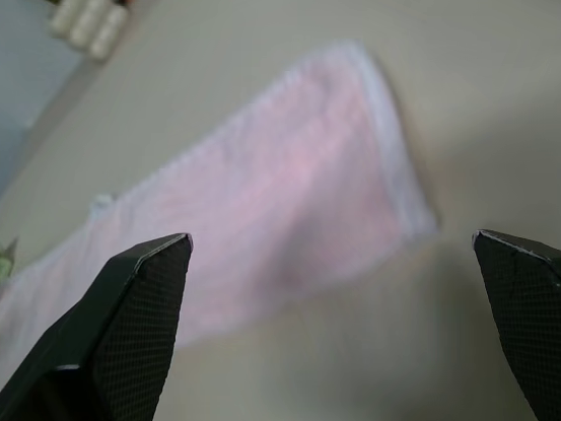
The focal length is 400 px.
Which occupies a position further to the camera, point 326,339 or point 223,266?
point 223,266

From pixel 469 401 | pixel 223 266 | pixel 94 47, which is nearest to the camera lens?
pixel 469 401

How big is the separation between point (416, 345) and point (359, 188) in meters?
0.059

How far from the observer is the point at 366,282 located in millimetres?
130

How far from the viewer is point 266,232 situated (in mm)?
173

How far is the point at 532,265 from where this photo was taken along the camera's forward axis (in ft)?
0.240

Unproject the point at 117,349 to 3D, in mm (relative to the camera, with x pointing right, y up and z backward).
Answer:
(-25, -22, -62)

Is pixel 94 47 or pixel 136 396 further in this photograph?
pixel 94 47

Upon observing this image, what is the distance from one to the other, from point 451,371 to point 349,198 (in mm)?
68

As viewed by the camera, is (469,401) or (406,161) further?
(406,161)

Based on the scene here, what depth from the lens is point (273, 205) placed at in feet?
0.574

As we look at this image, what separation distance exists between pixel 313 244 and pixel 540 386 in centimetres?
9.0

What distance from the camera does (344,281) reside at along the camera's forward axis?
13.6 centimetres

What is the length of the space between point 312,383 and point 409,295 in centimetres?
4.3

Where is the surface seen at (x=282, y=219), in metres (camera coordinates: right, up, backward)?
(0.001, -0.004, -0.168)

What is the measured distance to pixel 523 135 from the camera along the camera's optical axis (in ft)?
0.369

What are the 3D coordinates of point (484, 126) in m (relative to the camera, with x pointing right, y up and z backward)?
(0.064, 0.026, -0.122)

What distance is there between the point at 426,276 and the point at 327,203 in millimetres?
51

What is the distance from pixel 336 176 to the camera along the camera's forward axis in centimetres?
15.5

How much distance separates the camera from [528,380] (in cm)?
7.4

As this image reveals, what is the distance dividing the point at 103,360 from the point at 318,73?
16.5 cm

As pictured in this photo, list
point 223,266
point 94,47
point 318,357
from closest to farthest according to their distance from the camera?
1. point 318,357
2. point 223,266
3. point 94,47

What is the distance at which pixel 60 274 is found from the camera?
1.064ft
